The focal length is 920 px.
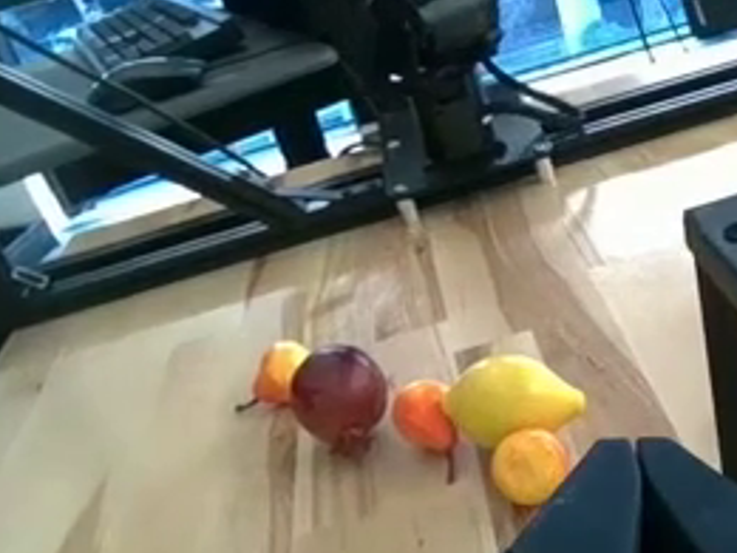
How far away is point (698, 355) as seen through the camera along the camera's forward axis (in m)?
0.431

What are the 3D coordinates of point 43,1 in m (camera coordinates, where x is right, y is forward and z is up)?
(-1.136, 3.640, 0.987)

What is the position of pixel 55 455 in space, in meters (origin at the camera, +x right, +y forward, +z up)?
(-0.172, 0.557, -0.101)

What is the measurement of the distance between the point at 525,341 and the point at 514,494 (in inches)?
5.31

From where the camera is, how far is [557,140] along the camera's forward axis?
0.705 metres

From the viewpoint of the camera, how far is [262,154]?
1.036 meters

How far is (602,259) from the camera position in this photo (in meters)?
0.547

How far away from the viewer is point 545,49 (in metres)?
3.440

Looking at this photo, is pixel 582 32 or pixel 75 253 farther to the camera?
pixel 582 32

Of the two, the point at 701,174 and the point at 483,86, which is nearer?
the point at 701,174

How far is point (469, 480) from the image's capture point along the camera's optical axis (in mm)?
410

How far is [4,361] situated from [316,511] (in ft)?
1.181

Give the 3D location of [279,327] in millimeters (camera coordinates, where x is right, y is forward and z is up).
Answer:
(-53, 607, -33)

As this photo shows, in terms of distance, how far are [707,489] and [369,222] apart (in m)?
0.635

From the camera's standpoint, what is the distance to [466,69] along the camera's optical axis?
691 millimetres

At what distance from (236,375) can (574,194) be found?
26.2 centimetres

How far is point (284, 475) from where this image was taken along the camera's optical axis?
462 millimetres

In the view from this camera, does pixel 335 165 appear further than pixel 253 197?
Yes

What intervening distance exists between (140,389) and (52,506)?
101mm

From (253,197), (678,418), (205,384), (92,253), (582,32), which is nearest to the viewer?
(678,418)

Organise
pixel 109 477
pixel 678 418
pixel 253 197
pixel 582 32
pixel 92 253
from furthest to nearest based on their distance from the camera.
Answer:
pixel 582 32 > pixel 92 253 > pixel 253 197 > pixel 109 477 > pixel 678 418

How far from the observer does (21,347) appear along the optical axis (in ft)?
2.351

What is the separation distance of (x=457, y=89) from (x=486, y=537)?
405 mm
